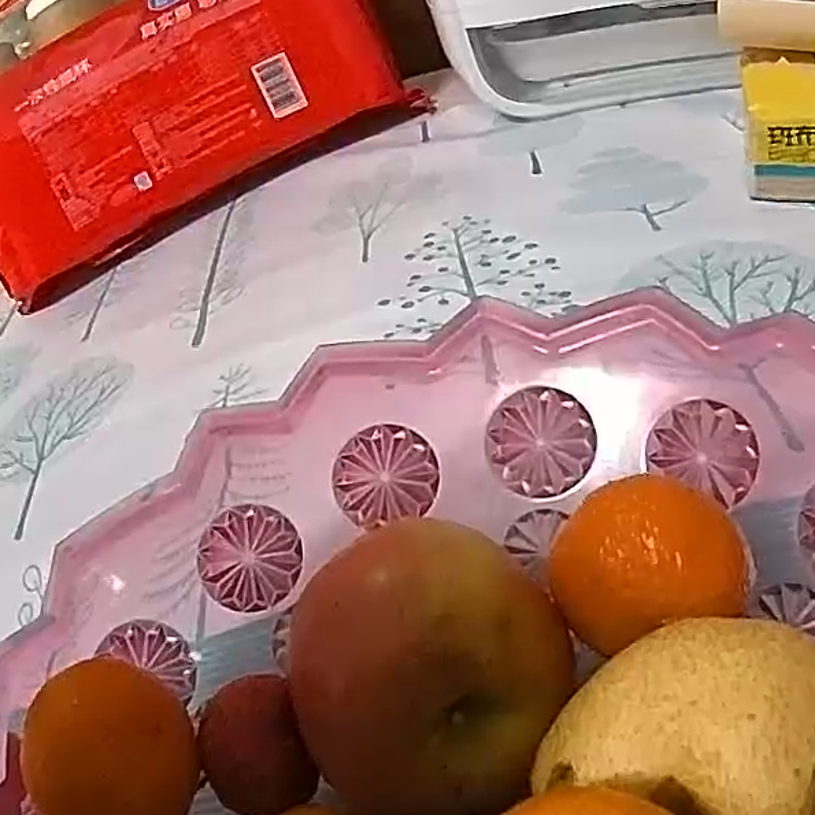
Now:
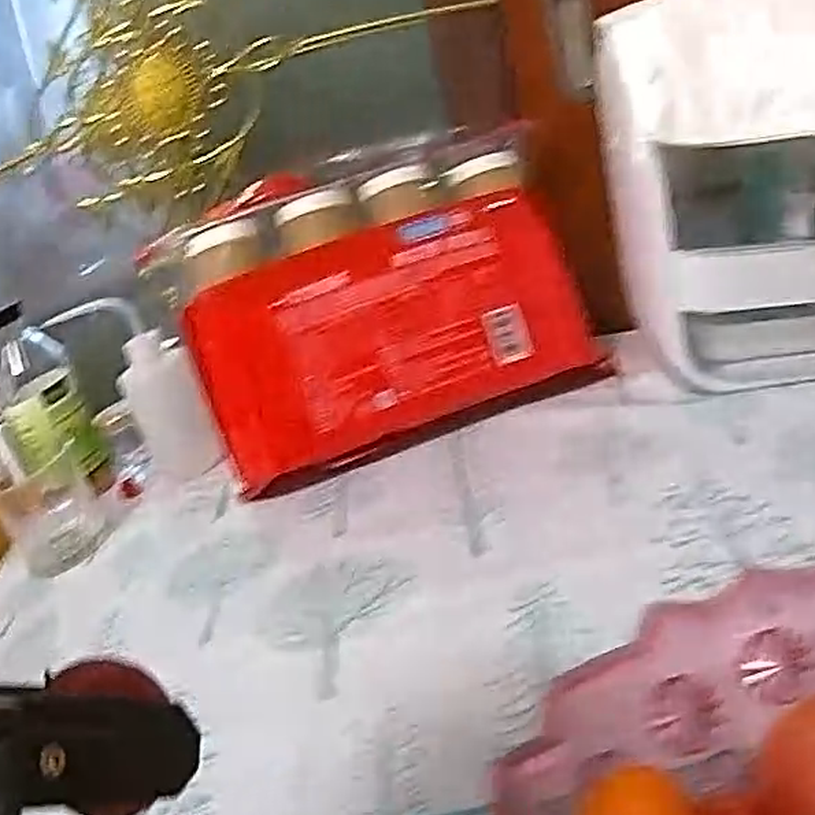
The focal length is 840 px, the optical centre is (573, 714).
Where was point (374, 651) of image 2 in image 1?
[66, 477]
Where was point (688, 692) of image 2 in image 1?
[255, 526]
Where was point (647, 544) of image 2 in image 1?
[375, 307]
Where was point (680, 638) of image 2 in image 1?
[246, 457]
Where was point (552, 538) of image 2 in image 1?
[276, 314]
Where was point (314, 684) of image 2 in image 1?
[11, 522]
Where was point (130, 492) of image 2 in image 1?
out of view
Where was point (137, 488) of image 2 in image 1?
out of view
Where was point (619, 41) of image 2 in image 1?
out of view
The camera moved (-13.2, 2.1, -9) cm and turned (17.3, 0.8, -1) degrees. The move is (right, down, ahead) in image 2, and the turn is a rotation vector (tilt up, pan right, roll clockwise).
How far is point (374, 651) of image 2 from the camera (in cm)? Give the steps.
Same point in image 1: (66, 477)
Lens distortion: too large to triangulate
Depth ~ 43.0 cm
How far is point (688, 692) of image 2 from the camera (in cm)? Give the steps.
Same point in image 1: (255, 526)
Lens distortion: too large to triangulate
Depth ~ 30.8 cm
